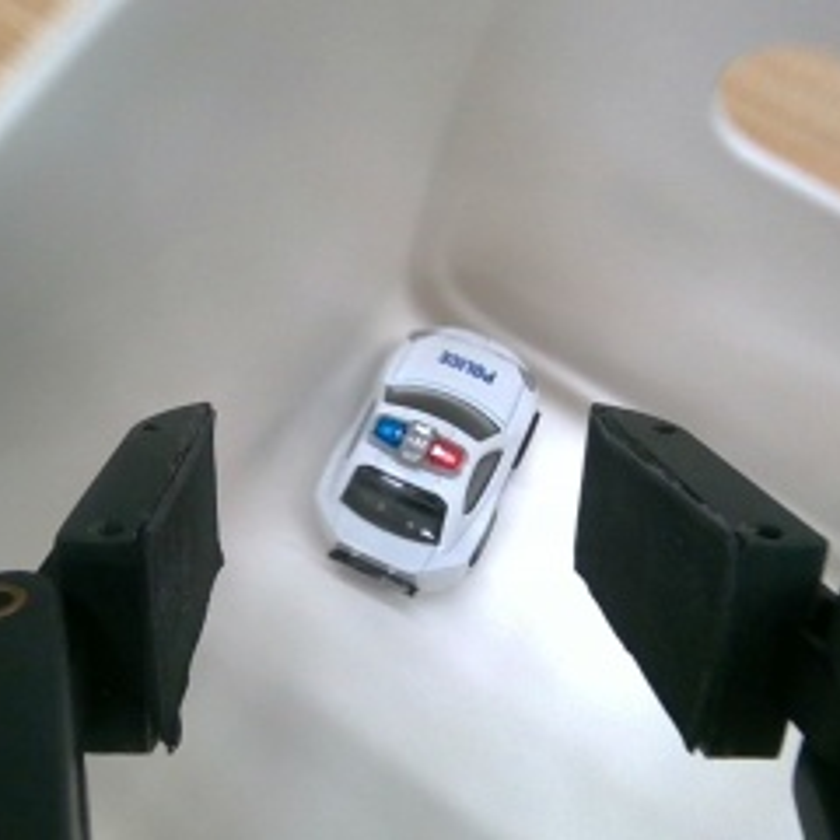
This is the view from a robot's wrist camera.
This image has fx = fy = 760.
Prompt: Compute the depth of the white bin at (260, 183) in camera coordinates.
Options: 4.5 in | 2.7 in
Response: 4.5 in

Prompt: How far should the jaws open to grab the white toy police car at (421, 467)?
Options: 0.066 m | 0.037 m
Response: 0.037 m

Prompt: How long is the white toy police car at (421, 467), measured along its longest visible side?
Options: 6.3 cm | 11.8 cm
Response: 6.3 cm

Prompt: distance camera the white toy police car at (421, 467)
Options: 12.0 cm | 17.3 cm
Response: 17.3 cm

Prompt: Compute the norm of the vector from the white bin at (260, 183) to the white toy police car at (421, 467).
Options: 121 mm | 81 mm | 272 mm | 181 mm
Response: 81 mm

